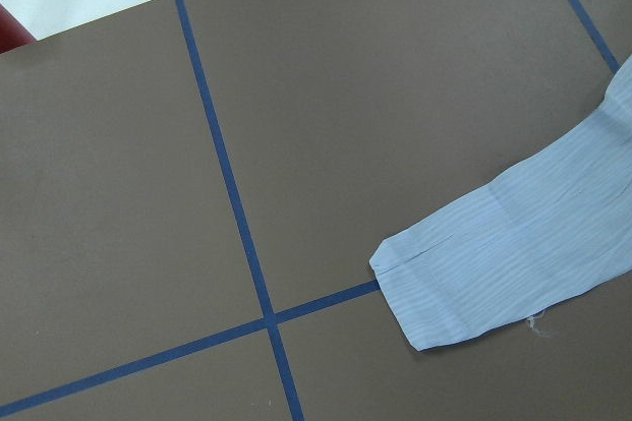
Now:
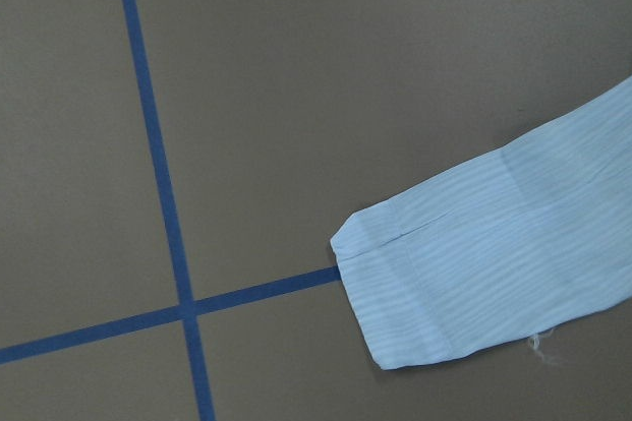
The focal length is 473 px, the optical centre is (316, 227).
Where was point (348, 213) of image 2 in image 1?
[380, 240]
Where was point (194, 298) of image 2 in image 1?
[274, 311]
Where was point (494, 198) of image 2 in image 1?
[487, 220]
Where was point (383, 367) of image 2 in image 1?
[418, 349]
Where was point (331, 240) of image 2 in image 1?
[369, 261]
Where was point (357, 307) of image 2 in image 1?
[394, 307]
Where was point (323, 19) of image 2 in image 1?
[348, 106]
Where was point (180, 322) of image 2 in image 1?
[266, 330]
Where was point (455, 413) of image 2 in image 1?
[476, 381]
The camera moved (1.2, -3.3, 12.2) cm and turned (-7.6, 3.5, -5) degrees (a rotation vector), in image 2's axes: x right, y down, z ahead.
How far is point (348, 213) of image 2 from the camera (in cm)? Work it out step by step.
Match in image 1: (380, 240)
Lens distortion: small
Without the rotation = (380, 240) rotated by (7.6, -3.5, 5) degrees = (352, 182)
Parallax in y = 182 - 213 = -31 px
Pixels from centre = 182 - 227 = -45 px
Depth = (focal length * move down - pixels from centre * move ahead) / parallax = (473 * (-3.3) - (-45) * 12.2) / (-31) = (-1560.9 - (-549)) / (-31) = -1011.9 / (-31) = 32.6 cm
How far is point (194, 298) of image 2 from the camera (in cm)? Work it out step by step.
Match in image 1: (274, 311)
Lens distortion: small
Without the rotation = (274, 311) rotated by (7.6, -3.5, 5) degrees = (241, 243)
Parallax in y = 243 - 298 = -55 px
Pixels from centre = 243 - 227 = 16 px
Depth = (focal length * move down - pixels from centre * move ahead) / parallax = (473 * (-3.3) - 16 * 12.2) / (-55) = (-1560.9 - 195.2) / (-55) = -1756.1 / (-55) = 31.9 cm
